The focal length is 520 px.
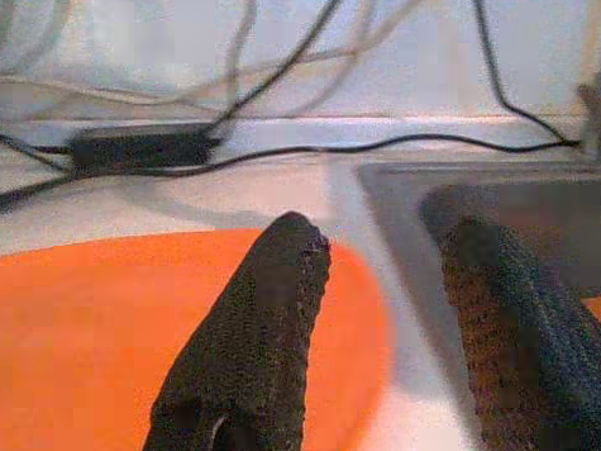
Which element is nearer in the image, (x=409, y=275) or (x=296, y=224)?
(x=296, y=224)

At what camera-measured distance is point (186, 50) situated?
19.67 inches

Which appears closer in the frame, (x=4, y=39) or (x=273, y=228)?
(x=273, y=228)

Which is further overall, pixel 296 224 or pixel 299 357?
pixel 296 224

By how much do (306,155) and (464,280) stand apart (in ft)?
1.458

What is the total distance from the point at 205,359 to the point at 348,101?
491 millimetres

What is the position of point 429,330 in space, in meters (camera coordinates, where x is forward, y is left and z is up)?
(0.239, -0.061, -0.050)

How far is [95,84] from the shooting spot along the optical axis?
51.3cm

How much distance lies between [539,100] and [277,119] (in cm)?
28.5

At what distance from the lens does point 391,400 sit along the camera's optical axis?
0.646ft

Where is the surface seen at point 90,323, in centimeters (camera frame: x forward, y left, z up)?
(24.7, 9.7, -4.5)

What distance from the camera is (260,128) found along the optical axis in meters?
0.524

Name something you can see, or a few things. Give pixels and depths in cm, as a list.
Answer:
- plate [47, 357]: 22.7 cm

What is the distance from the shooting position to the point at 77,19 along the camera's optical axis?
48.8cm

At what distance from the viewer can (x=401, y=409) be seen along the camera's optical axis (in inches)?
7.57

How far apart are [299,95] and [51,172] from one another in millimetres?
242

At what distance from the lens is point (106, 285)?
27.2 cm

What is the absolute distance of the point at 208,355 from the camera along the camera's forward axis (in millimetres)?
67
